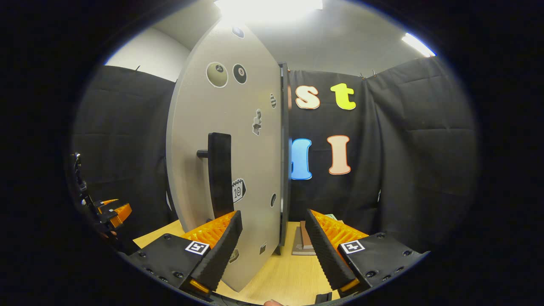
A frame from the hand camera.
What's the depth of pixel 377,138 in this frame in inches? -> 27
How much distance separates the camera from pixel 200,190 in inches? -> 6
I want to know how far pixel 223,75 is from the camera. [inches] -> 6
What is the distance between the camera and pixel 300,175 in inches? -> 32
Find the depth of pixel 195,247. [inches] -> 2
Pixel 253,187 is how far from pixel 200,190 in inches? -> 5
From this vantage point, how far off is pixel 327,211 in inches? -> 32
